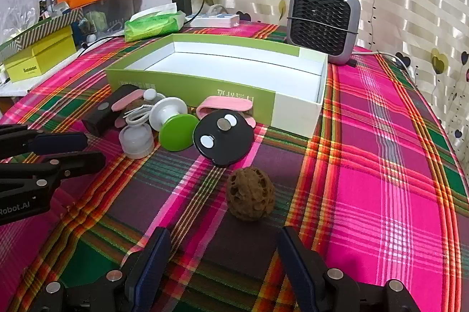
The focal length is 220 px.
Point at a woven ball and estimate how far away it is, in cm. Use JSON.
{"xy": [250, 191], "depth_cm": 11.8}
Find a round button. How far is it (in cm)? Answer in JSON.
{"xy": [206, 141], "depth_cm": 15.6}
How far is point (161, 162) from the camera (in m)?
0.167
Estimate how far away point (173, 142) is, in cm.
16.3
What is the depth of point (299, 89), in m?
0.231
